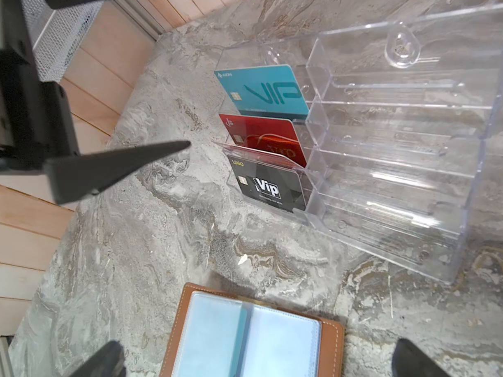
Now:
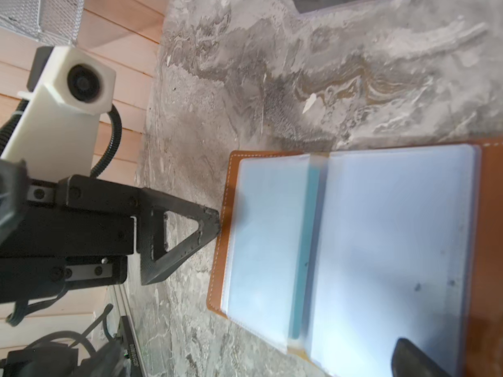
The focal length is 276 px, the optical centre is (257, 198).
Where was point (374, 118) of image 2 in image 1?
[279, 285]
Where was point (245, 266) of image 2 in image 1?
[189, 375]
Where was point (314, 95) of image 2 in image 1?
[245, 256]
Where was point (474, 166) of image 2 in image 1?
[318, 332]
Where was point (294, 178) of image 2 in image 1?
[231, 316]
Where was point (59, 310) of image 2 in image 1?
out of view
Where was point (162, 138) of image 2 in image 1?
[101, 230]
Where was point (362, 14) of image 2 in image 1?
[276, 220]
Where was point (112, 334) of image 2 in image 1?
out of view
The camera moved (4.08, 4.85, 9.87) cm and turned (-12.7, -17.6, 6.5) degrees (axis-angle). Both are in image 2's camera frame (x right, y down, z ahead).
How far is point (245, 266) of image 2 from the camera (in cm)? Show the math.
Match in image 1: (189, 375)
Lens distortion: small, but non-square pixels can throw off triangulation
Estimated depth ≈ 16.9 cm
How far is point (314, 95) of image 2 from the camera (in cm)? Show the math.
Match in image 1: (245, 256)
Lens distortion: small, but non-square pixels can throw off triangulation
Estimated depth ≈ 17.1 cm
